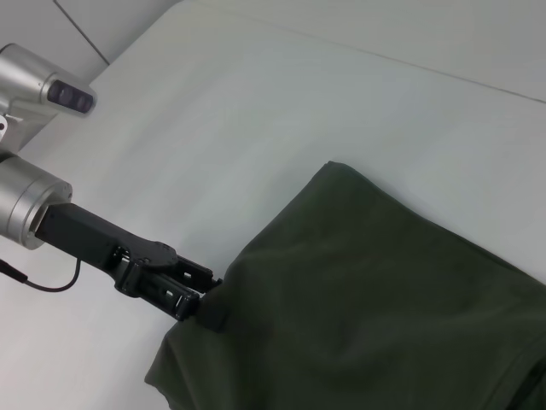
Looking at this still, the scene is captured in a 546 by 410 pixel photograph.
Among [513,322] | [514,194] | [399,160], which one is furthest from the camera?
[399,160]

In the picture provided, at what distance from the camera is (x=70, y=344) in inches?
20.46

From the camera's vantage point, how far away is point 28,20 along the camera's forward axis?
753 millimetres

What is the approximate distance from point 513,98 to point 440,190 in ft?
0.346

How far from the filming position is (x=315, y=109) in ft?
1.779

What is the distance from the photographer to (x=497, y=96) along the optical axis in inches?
17.65

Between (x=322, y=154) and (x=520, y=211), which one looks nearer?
(x=520, y=211)

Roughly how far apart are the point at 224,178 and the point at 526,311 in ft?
1.020

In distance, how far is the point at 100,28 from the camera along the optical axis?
82.1 cm

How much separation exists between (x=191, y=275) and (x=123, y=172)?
279mm

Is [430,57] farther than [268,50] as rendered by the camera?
No

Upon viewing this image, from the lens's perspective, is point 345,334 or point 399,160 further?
point 399,160

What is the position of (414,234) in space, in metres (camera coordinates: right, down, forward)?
(0.107, 0.022, 0.407)

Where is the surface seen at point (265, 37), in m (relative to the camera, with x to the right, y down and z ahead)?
(-0.016, -0.219, 0.672)

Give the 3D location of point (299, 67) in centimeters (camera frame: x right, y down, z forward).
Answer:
(2.4, -15.9, 59.6)

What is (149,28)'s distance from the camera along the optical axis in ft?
2.759

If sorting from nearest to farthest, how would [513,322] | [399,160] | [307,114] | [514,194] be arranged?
[513,322] < [514,194] < [399,160] < [307,114]

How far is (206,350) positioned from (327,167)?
197 mm

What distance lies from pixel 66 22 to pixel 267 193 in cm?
49.5

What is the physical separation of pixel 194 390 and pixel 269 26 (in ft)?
1.554

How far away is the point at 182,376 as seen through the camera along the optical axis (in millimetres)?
411

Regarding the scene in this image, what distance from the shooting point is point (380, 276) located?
399 mm

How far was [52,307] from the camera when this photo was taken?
1.849 ft
